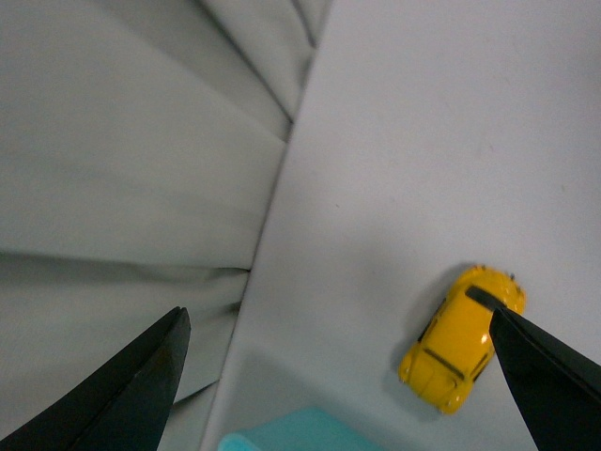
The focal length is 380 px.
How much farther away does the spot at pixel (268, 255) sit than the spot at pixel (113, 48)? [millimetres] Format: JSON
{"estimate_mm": 186}
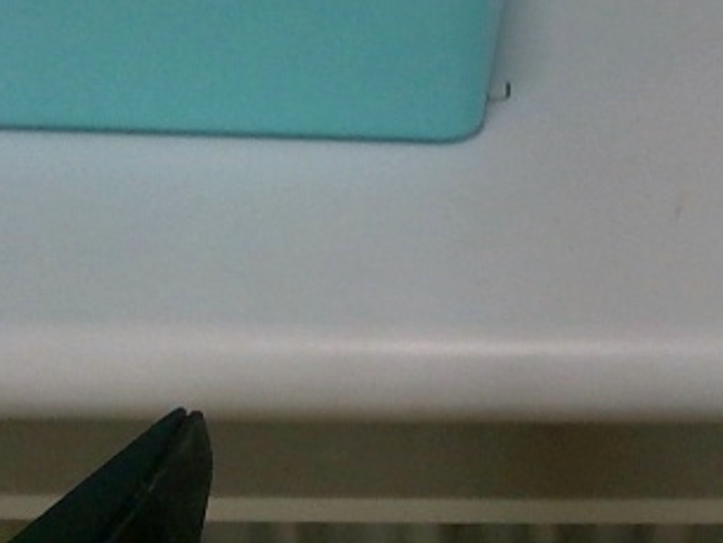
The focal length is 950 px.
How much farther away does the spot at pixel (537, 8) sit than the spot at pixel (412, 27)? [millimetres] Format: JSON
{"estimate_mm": 140}
